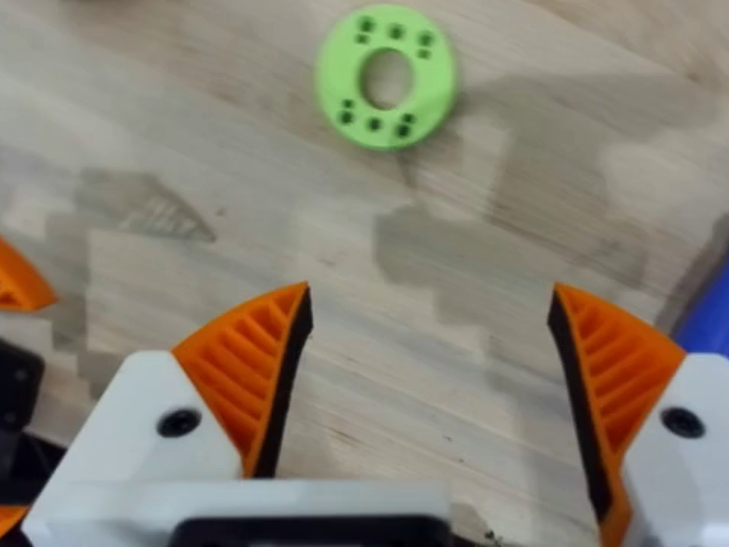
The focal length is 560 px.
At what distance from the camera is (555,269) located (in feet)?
1.282

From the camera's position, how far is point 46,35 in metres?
0.402

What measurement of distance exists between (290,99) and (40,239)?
224 millimetres

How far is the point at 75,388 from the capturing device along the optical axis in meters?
0.478

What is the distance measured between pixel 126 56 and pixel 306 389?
273 millimetres

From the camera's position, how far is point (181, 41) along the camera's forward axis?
38.8 cm

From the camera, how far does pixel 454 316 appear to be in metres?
0.412

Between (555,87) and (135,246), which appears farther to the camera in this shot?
(135,246)

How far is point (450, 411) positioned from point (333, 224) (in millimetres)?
172

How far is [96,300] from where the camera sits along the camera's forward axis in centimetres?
45.3

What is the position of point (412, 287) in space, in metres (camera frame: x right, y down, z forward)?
(0.036, 0.011, 0.411)

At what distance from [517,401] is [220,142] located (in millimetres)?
293

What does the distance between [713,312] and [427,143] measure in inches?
8.71

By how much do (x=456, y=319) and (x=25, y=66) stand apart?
0.356 meters

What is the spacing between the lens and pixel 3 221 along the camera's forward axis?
0.447 meters

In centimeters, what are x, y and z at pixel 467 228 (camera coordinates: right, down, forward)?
(7.4, -3.2, 39.2)

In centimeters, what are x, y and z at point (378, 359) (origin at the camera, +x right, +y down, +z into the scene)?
(1.2, 6.6, 43.1)

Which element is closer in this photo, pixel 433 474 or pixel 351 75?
pixel 351 75

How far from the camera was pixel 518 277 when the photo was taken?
39.6 cm

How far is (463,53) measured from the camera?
0.361 metres

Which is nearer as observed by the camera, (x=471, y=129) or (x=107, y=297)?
(x=471, y=129)
